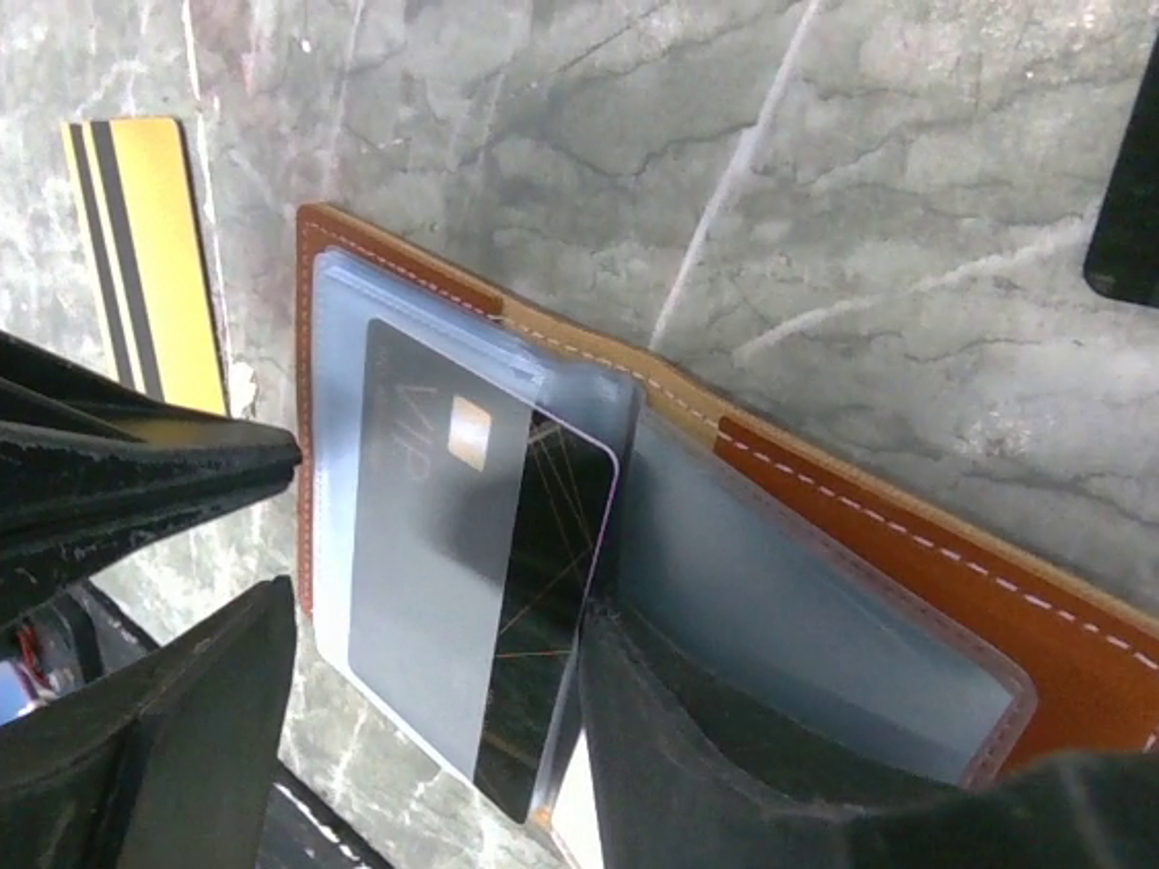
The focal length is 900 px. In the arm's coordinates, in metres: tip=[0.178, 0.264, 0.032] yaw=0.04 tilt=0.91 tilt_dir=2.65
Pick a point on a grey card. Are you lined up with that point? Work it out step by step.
Grey card: pixel (464, 536)
Where the gripper would land, going straight down: (480, 579)
Error right in the picture ~ -0.004 m
Error up in the picture ~ 0.006 m
Picture right, in the arm's axes = (cos(yaw), sin(yaw)) = (cos(0.04), sin(0.04)) = (0.999, 0.040)
Picture up, in the arm's axes = (-sin(yaw), cos(yaw)) = (-0.040, 0.999)
Move = error right * picture right + error up * picture up = -0.004 * (0.999, 0.040) + 0.006 * (-0.040, 0.999) = (-0.004, 0.006) m
Goal = tip + move = (0.178, 0.264) + (-0.004, 0.006) = (0.174, 0.270) m
Length of the move = sqrt((-0.004)**2 + 0.006**2) = 0.007 m
Lined up (within 0.02 m)? 0.007 < 0.02, so yes
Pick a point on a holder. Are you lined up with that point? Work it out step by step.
Holder: pixel (1020, 618)
Where the gripper would land, going straight down: (480, 579)
Error right in the picture ~ 0.077 m
Error up in the picture ~ 0.024 m, after correcting for the viewing angle (in raw pixels, the point is below the landing spot)
Picture right, in the arm's axes = (cos(yaw), sin(yaw)) = (cos(0.04), sin(0.04)) = (0.999, 0.040)
Picture up, in the arm's axes = (-sin(yaw), cos(yaw)) = (-0.040, 0.999)
Move = error right * picture right + error up * picture up = 0.077 * (0.999, 0.040) + 0.024 * (-0.040, 0.999) = (0.076, 0.027) m
Goal = tip + move = (0.178, 0.264) + (0.076, 0.027) = (0.254, 0.291) m
Length of the move = sqrt(0.076**2 + 0.027**2) = 0.081 m
Lined up (within 0.02 m)? 0.081 >= 0.02, so no
